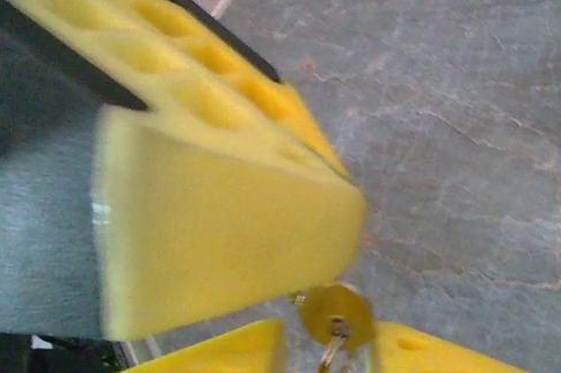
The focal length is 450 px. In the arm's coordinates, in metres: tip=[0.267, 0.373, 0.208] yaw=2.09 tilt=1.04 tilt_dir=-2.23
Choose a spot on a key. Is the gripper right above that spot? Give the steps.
Key: at (337, 314)
Going straight down, the gripper lands at: (328, 341)
Error right in the picture ≈ 0.008 m
Error up in the picture ≈ 0.004 m
Picture right, in the arm's axes = (cos(yaw), sin(yaw)) = (cos(2.09), sin(2.09)) = (-0.496, 0.868)
Picture up, in the arm's axes = (-sin(yaw), cos(yaw)) = (-0.868, -0.496)
Move = error right × picture right + error up × picture up = 0.008 × (-0.496, 0.868) + 0.004 × (-0.868, -0.496) = (-0.007, 0.005) m
Target = tip + move = (0.267, 0.373) + (-0.007, 0.005) = (0.260, 0.378) m
Distance to move = √((-0.007)² + 0.005²) = 0.009 m
Lined up (within 0.02 m)? 0.009 < 0.02, so yes
